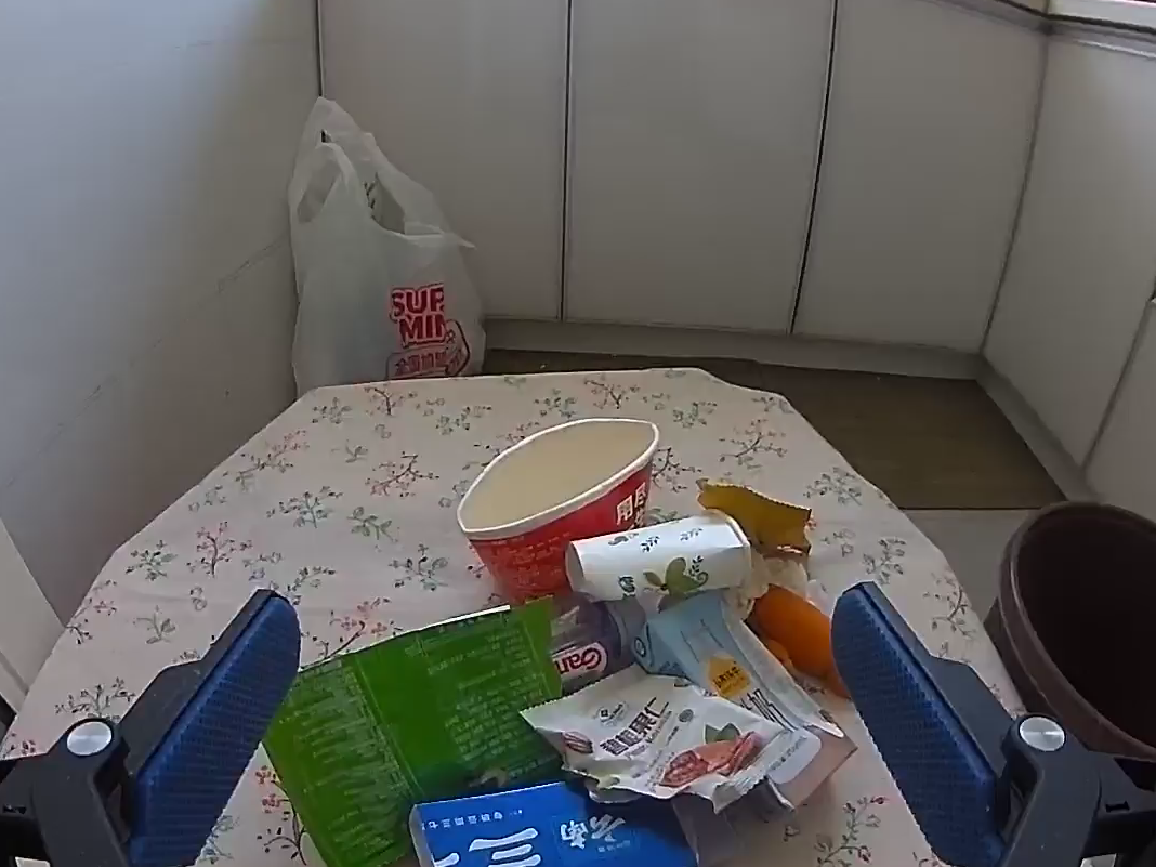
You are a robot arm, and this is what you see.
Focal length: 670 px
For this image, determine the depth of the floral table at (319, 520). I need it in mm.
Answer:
Roughly 461 millimeters.
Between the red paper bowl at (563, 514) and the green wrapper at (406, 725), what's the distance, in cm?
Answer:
Roughly 13.7 centimeters.
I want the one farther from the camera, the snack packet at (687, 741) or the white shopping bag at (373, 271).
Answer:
The white shopping bag.
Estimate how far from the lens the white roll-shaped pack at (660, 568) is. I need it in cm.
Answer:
Roughly 31.5 centimeters.
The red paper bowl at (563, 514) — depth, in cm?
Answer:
Roughly 34.9 centimeters.
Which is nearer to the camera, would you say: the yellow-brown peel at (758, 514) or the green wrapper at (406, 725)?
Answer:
The green wrapper.
